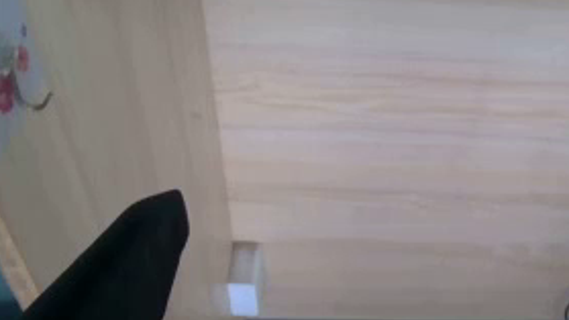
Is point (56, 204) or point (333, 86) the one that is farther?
point (333, 86)

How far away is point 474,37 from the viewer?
776mm

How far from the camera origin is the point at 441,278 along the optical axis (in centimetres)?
104.3

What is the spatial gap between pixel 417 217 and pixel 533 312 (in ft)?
1.037

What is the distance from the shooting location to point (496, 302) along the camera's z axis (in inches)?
42.54

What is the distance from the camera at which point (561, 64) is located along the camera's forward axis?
792mm

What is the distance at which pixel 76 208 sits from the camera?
41.5 cm

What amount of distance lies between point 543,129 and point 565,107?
0.040 meters

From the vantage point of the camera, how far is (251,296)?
946 millimetres

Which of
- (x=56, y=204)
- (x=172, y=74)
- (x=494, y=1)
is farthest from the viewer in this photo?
(x=494, y=1)

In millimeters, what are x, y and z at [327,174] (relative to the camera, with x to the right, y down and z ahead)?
(57, 22, 914)

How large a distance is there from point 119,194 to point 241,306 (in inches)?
19.86

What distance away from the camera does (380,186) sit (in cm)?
92.5

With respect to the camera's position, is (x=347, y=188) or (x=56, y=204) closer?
(x=56, y=204)

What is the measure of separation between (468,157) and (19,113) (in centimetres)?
64.3

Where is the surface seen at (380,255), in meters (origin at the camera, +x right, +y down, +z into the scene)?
(0.141, 0.144, 1.013)

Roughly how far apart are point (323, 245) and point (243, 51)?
32.7 centimetres

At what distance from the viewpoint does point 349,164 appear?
0.902 m

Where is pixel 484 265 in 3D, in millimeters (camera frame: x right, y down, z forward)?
(303, 163, 1022)

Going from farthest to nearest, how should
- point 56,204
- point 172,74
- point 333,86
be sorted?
point 333,86 → point 172,74 → point 56,204

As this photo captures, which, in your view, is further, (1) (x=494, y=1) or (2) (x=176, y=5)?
(1) (x=494, y=1)

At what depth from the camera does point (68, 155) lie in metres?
0.404

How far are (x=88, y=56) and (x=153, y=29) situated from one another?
15.3cm
